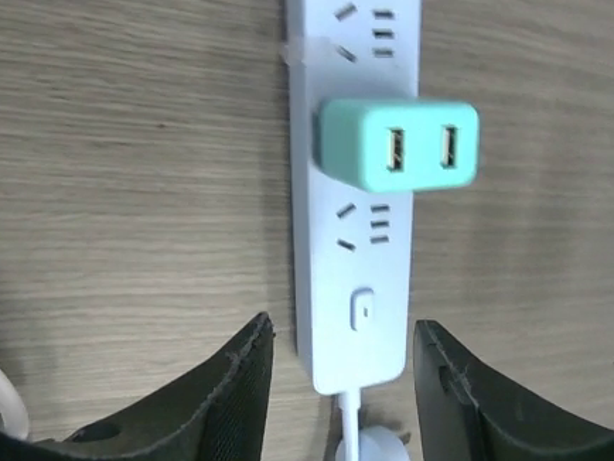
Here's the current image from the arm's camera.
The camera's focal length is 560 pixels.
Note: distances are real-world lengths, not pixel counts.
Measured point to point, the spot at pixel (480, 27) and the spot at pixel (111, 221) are 17.2 cm apart.
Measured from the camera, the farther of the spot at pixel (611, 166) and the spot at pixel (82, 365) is the spot at pixel (611, 166).
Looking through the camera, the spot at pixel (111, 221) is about 21.3 cm away.
